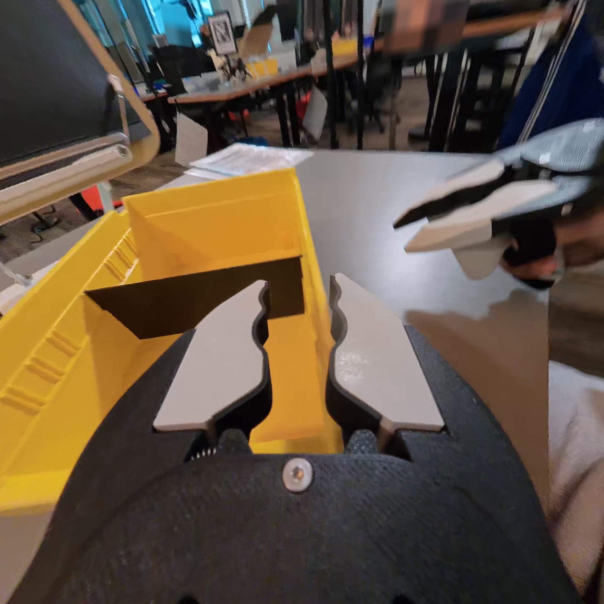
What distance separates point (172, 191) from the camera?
I'd estimate 29.9 centimeters.
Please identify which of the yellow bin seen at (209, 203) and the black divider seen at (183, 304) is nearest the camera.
Looks like the black divider.
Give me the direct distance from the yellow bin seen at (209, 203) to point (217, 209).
Straight line: 1.2 centimeters.
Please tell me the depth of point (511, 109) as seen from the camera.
It's about 136.5 centimeters away.
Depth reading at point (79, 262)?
Depth: 22.9 centimeters.
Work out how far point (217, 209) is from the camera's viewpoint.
Somewhere near 31.8 centimeters.
